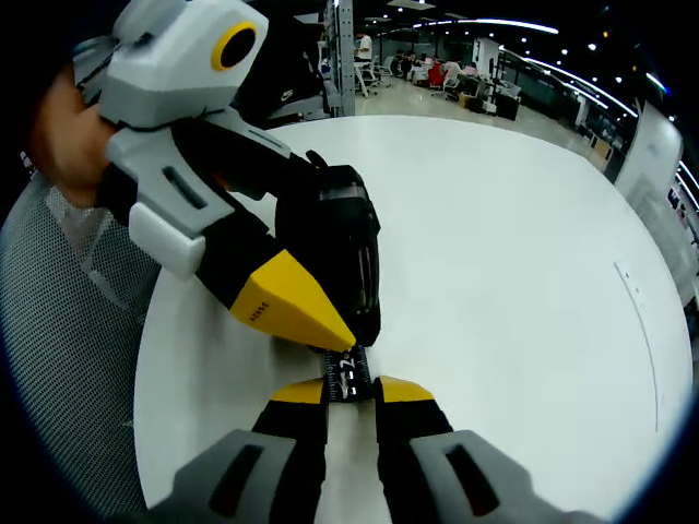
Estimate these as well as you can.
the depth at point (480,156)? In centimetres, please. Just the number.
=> 30.0
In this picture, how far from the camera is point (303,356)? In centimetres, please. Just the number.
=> 13.5
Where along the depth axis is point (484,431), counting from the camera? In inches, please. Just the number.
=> 3.9
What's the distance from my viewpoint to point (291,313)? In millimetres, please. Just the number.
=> 78
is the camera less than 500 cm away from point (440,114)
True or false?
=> true
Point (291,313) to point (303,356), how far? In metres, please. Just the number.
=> 0.069
